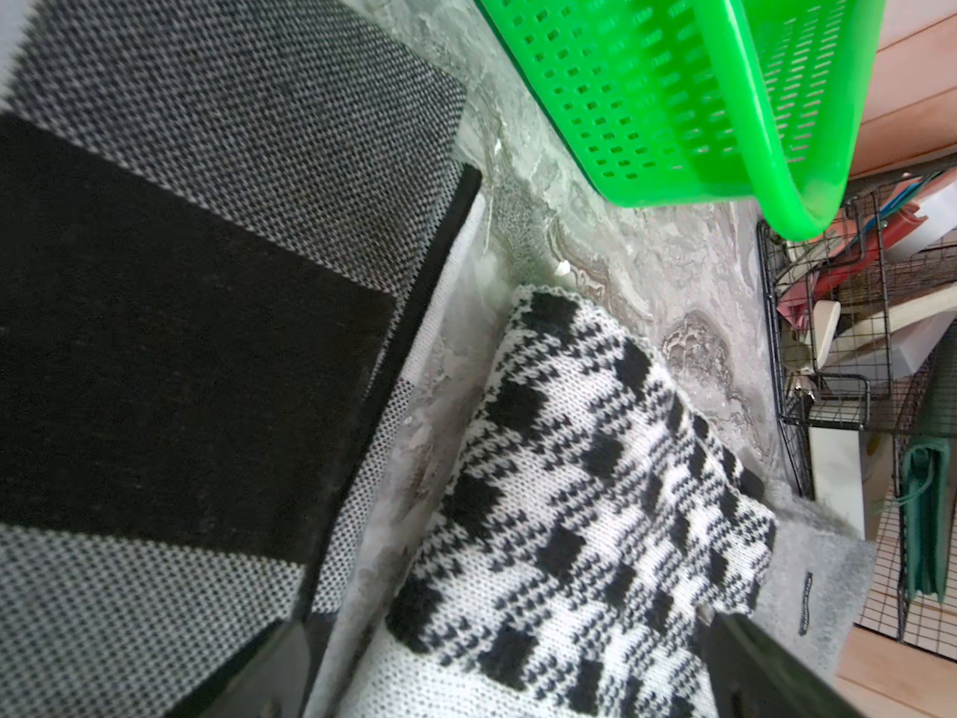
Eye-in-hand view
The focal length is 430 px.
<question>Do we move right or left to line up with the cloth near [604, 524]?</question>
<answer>right</answer>
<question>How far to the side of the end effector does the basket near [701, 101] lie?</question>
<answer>0.068 meters right</answer>
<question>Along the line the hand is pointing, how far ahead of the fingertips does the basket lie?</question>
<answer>0.113 meters</answer>
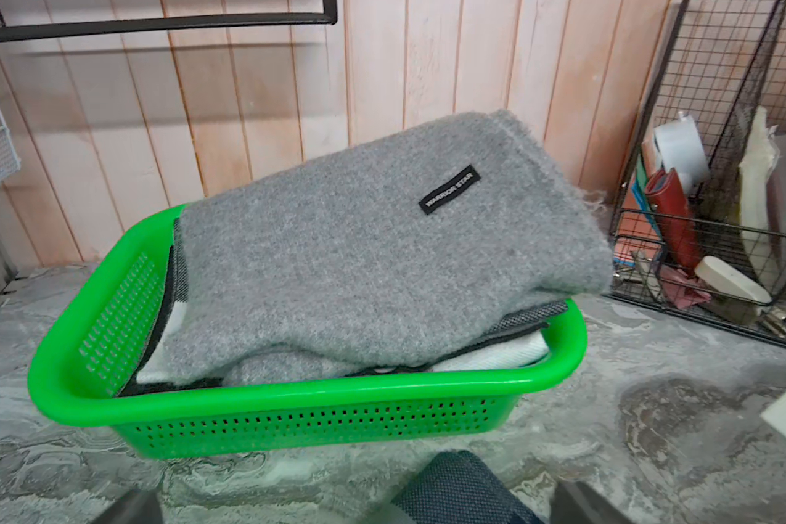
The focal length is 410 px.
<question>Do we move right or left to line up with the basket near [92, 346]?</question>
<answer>left</answer>
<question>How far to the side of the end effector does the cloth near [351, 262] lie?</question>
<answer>0.004 meters left</answer>
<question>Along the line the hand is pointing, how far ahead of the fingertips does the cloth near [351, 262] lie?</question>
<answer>0.211 meters</answer>
